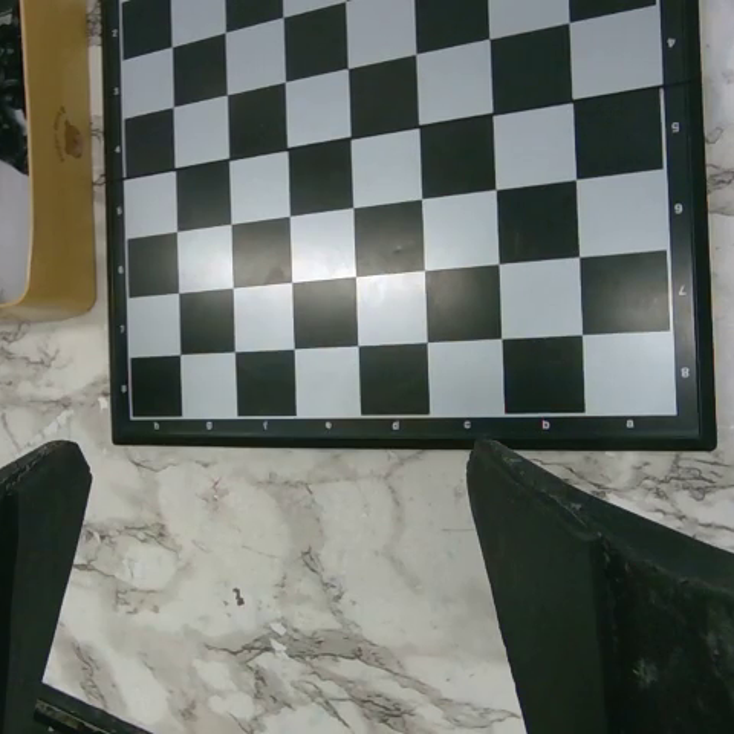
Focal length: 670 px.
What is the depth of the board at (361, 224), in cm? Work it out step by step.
Actual size ≈ 27.9 cm
Endpoints: (109, 224), (705, 224)
Size in the image = 705 − 109 = 596 px
Distance = focal length × actual size / size in the image = 670 × 27.9 / 596 = 31.4 cm
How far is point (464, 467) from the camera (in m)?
0.303
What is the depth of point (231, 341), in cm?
32.9
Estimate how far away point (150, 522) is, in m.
0.369
